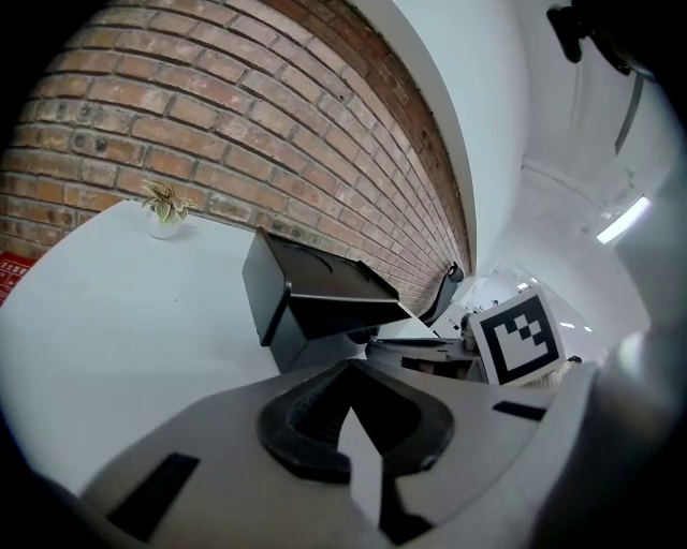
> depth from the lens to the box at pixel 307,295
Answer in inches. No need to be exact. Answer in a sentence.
The box at pixel 307,295 is at a depth of 6 in.
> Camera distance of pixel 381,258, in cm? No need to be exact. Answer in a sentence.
Relative to the camera, pixel 381,258 sits at a depth of 79 cm.
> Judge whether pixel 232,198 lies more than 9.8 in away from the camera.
Yes.
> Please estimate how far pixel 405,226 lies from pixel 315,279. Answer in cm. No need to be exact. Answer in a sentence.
Pixel 315,279 lies at a distance from pixel 405,226 of about 70 cm.
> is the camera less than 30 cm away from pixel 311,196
No.
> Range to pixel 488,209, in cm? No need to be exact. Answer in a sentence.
Measured from the camera, pixel 488,209 is 101 cm away.
